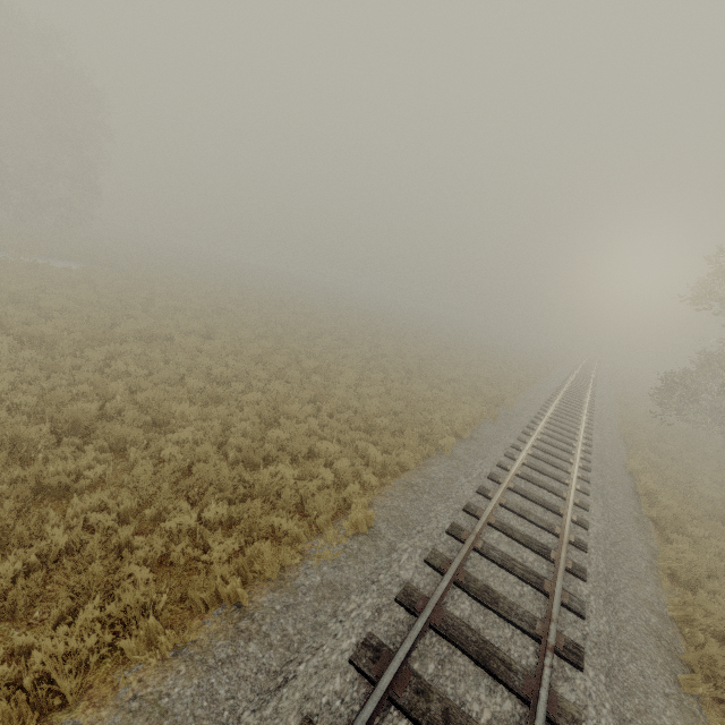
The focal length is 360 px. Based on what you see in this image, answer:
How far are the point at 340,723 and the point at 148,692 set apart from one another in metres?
2.00

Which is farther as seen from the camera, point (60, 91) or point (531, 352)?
point (531, 352)

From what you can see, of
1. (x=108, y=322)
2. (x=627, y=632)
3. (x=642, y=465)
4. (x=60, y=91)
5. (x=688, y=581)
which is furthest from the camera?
(x=60, y=91)

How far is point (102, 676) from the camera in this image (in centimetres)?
406

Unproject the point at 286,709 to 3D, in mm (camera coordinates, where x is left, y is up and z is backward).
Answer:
(787, -3575, -3732)

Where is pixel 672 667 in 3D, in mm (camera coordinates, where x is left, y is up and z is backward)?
(-4968, -4895, -5812)

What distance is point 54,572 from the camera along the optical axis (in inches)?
201

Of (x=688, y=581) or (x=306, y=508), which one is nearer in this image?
(x=306, y=508)

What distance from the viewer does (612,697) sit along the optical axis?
487cm

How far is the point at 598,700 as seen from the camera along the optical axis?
15.5 ft

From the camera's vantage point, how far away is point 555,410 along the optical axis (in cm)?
1948

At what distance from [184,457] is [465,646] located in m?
6.39

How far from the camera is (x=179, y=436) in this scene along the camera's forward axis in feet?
28.6

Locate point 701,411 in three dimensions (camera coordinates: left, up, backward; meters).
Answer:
(-18.75, -2.72, -20.03)

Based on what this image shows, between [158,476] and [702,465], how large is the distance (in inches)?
970

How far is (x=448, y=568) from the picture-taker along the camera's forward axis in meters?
6.13

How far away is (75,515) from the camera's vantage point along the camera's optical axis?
5.83 metres

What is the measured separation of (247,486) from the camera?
7.63m

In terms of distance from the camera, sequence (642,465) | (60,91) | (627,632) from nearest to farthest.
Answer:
(627,632) < (642,465) < (60,91)

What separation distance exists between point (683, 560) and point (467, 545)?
21.2 ft

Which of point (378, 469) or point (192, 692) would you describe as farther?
point (378, 469)
